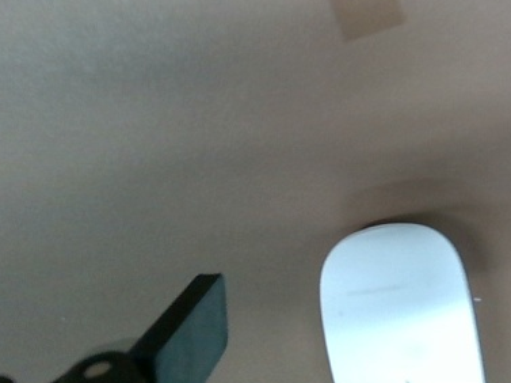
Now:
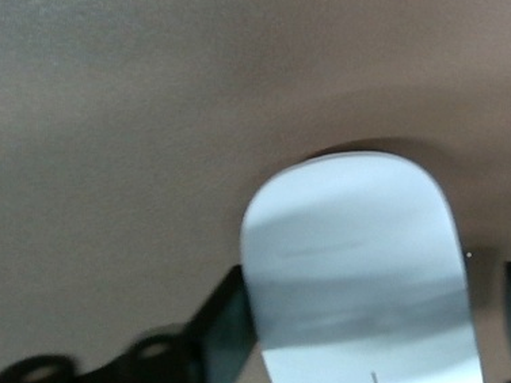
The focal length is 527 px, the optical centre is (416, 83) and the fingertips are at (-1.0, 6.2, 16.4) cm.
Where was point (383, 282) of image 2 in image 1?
[414, 309]
